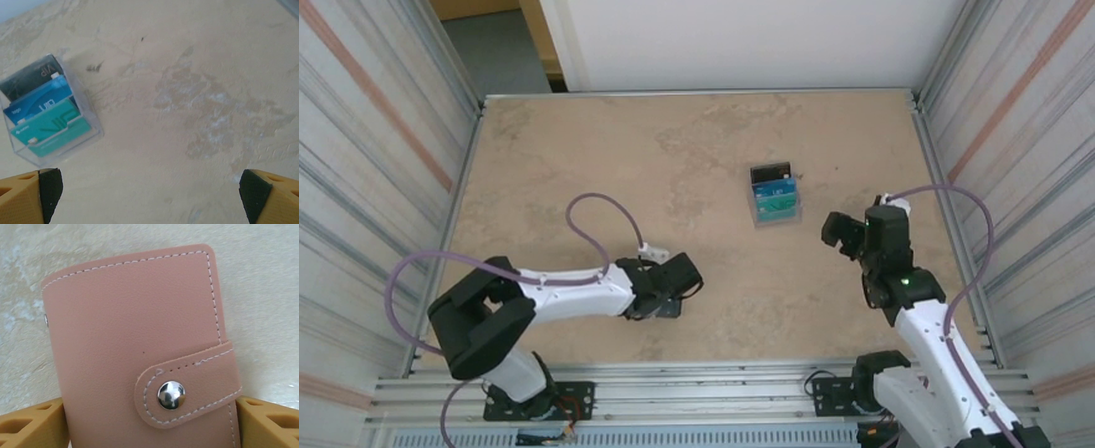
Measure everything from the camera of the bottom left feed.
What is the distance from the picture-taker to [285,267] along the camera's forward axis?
0.089m

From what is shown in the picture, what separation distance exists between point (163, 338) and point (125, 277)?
0.084ft

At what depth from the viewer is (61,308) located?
68 mm

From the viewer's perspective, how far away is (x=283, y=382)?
9.2cm

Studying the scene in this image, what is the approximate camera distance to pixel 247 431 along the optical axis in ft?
0.249

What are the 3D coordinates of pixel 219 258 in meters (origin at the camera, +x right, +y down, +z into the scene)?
(0.034, -0.038, 0.092)

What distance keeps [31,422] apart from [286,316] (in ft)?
0.391

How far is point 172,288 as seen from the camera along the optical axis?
2.66 inches

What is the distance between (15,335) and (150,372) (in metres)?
0.089

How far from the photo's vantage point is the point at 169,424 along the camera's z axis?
0.209ft

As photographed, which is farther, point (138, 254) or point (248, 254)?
point (248, 254)

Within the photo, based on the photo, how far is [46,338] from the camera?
0.103 metres

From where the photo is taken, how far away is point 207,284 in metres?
0.070

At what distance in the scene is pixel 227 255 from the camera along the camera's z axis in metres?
0.092

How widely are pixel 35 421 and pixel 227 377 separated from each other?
2.88 inches

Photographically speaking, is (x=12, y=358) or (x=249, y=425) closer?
(x=249, y=425)

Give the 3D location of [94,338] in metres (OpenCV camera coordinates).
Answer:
(-0.020, 0.001, 0.066)

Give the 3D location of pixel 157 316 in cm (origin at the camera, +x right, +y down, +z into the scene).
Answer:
(0.3, -0.7, 6.7)

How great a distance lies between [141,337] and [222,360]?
0.031 meters

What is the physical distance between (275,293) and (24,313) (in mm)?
132

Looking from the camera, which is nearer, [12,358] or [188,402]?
[188,402]
